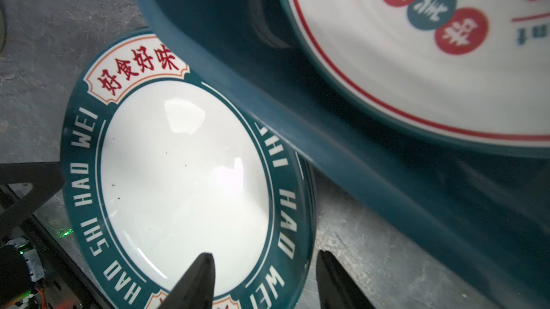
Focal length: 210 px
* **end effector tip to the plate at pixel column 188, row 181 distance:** 0.083 m
